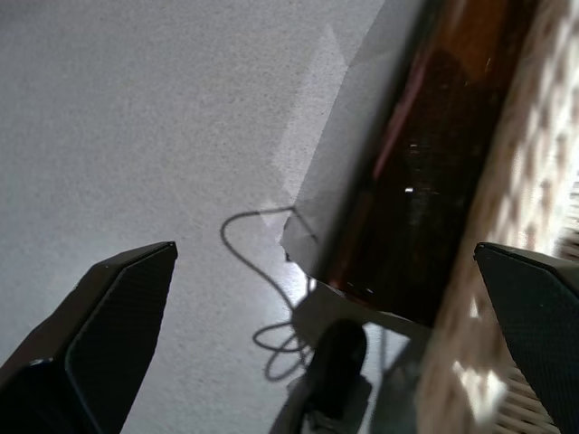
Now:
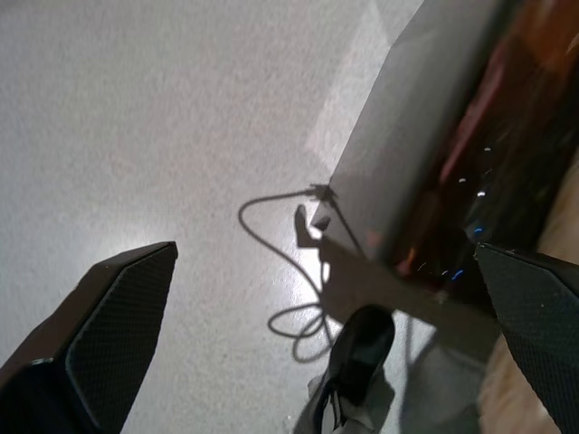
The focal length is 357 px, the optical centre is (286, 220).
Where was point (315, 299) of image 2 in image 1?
[288, 318]
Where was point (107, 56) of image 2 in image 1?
[72, 86]
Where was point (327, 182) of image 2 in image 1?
[293, 199]
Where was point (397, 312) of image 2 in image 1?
[370, 324]
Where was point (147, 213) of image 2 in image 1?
[117, 240]
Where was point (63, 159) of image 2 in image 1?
[30, 189]
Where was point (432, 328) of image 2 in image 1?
[406, 339]
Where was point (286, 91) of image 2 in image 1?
[250, 113]
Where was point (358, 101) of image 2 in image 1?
[320, 120]
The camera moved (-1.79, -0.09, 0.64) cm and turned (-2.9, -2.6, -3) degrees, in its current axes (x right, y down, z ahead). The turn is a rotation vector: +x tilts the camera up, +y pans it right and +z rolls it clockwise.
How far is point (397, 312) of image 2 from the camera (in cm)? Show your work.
Same point in image 1: (370, 324)
Lens distortion: small
With the camera's turn undone = (370, 324) rotated by (2.9, 2.6, 3) degrees = (381, 310)
Disparity in x = 381 − 397 = -16 px
Pixels from centre = 381 − 286 = 95 px
Depth = (focal length × move right − pixels from centre × move ahead) ÷ disparity = (357 × (-1.79) − 95 × 0.64) ÷ (-16) = (-639.03 − 60.8) ÷ (-16) = -699.83 ÷ (-16) = 43.7 cm
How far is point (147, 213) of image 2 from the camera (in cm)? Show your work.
Same point in image 1: (117, 240)
Lens distortion: small
With the camera's turn undone = (117, 240) rotated by (2.9, 2.6, 3) degrees = (136, 213)
Disparity in x = 136 − 147 = -11 px
Pixels from centre = 136 − 286 = -150 px
Depth = (focal length × move right − pixels from centre × move ahead) ÷ disparity = (357 × (-1.79) − (-150) × 0.64) ÷ (-11) = (-639.03 − (-96)) ÷ (-11) = -543.03 ÷ (-11) = 49.4 cm
